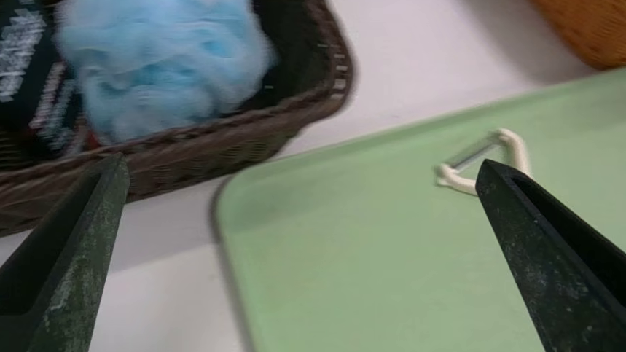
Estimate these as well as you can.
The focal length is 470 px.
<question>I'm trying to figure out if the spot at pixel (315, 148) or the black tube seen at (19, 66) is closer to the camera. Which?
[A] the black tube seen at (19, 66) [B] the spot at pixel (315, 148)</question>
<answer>[A] the black tube seen at (19, 66)</answer>
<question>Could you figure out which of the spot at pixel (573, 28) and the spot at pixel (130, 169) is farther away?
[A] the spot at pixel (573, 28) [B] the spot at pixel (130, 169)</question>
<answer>[A] the spot at pixel (573, 28)</answer>
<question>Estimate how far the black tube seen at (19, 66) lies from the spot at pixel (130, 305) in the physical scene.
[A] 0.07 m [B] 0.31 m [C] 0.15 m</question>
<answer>[C] 0.15 m</answer>
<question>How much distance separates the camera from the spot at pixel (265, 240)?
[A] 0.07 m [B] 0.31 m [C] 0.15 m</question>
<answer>[B] 0.31 m</answer>
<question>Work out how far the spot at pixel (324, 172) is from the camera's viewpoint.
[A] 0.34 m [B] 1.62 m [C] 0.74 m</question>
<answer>[A] 0.34 m</answer>
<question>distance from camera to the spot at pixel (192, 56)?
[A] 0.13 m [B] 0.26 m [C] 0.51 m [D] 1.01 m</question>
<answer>[B] 0.26 m</answer>
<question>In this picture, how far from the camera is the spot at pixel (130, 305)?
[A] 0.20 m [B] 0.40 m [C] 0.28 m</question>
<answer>[C] 0.28 m</answer>
